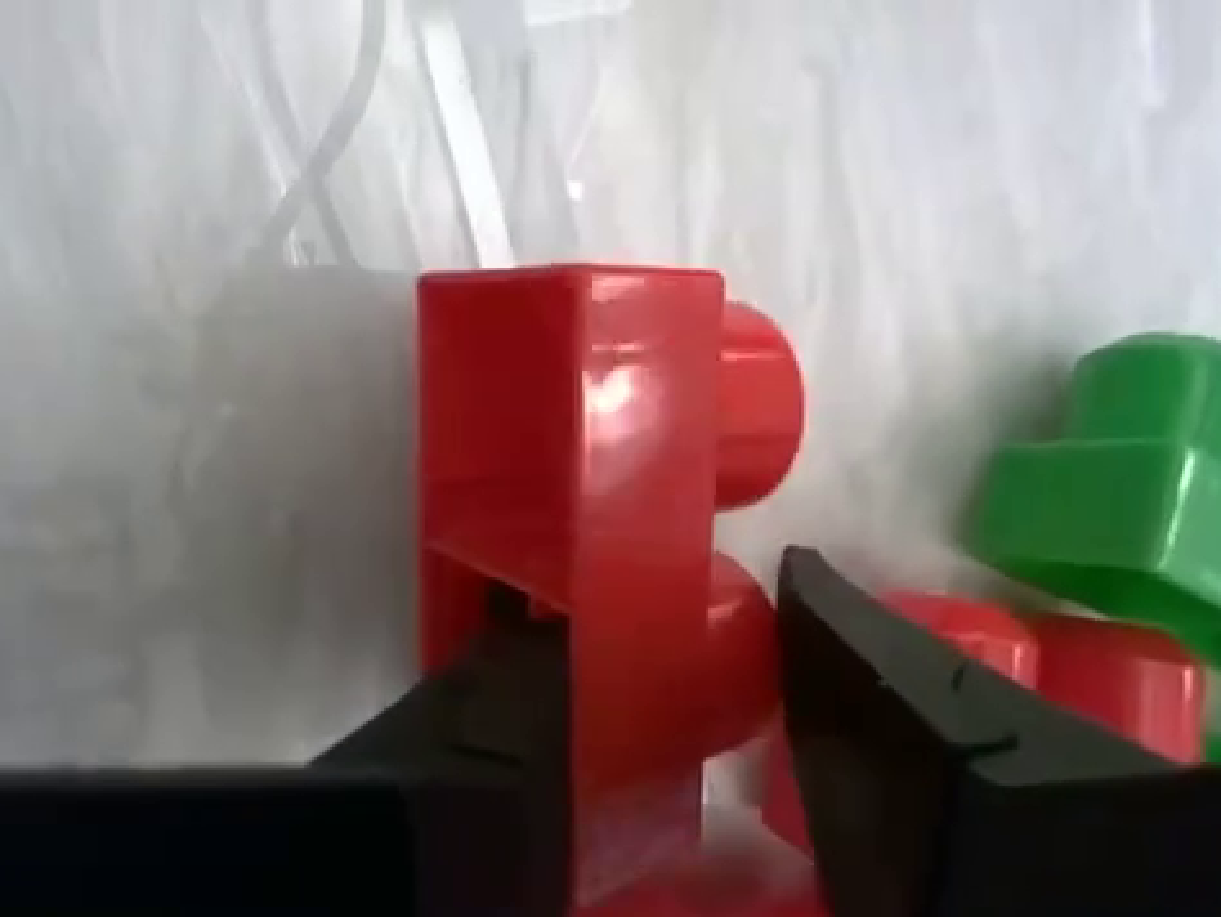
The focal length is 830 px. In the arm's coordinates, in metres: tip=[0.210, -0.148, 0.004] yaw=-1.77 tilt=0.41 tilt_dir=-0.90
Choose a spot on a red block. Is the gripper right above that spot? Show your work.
Red block: pixel (573, 526)
Where the gripper would land: (672, 603)
Offset right in the picture ≈ -0.020 m
Offset up in the picture ≈ 0.014 m
Picture right, in the arm's axes = (cos(yaw), sin(yaw)) = (cos(-1.77), sin(-1.77)) = (-0.198, -0.980)
Picture up, in the arm's axes = (-sin(yaw), cos(yaw)) = (0.980, -0.198)
Move = offset right × picture right + offset up × picture up = -0.020 × (-0.198, -0.980) + 0.014 × (0.980, -0.198) = (0.018, 0.017) m
Goal = tip + move = (0.210, -0.148) + (0.018, 0.017) = (0.228, -0.131) m
Length of the move = √(0.018² + 0.017²) = 0.025 m
Lined up (within 0.02 m)? 0.025 ≥ 0.02, so no
